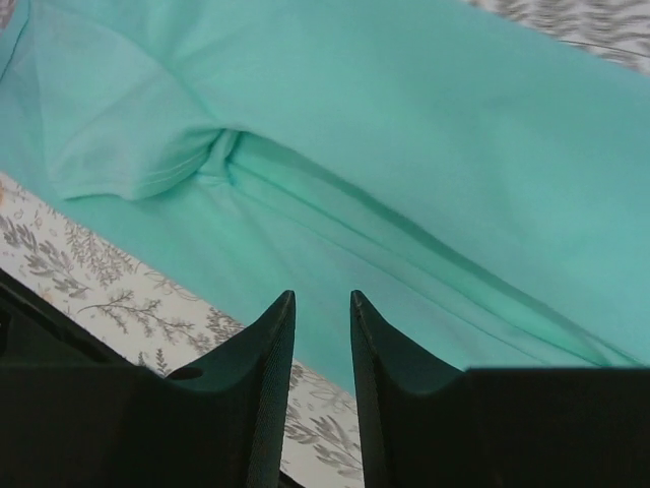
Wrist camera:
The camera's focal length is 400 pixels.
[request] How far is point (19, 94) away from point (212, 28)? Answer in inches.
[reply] 7.0
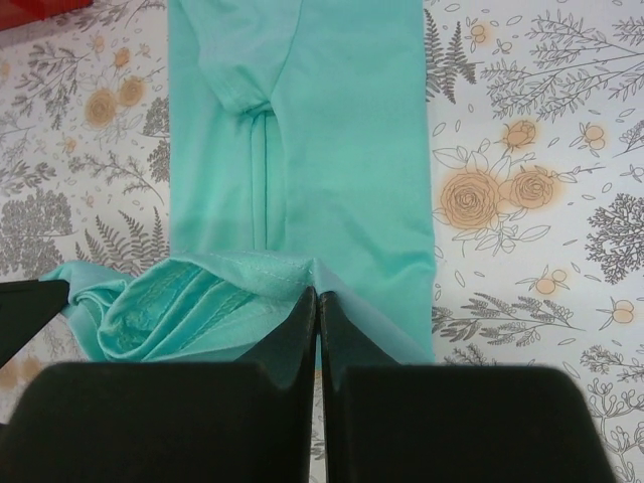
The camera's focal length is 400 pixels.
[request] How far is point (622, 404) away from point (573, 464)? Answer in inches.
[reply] 11.5
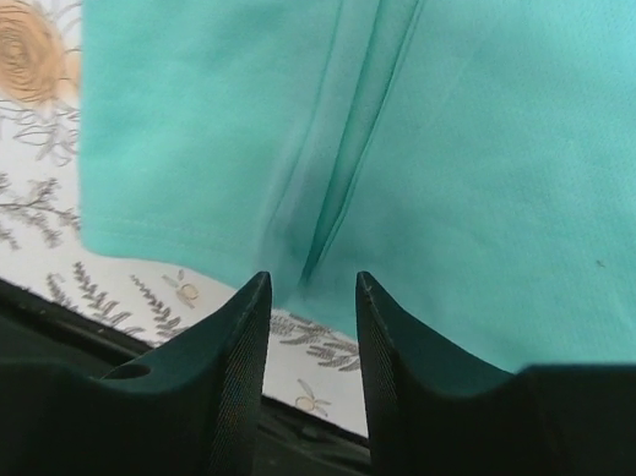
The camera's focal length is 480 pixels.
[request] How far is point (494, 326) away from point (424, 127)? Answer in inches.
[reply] 3.0
